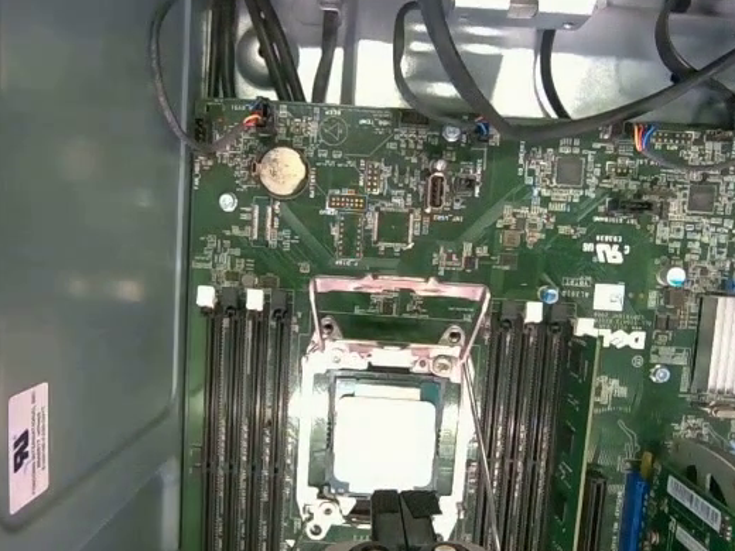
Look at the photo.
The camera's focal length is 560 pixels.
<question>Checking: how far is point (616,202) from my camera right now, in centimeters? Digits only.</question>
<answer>24.4</answer>
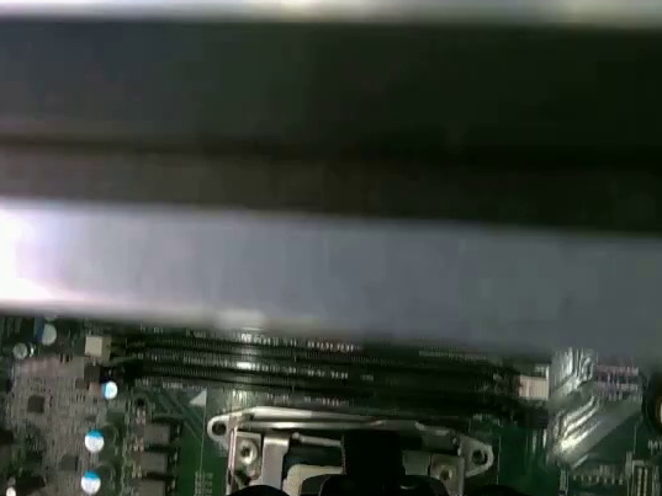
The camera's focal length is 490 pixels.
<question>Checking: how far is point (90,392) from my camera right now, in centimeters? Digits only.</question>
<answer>18.7</answer>
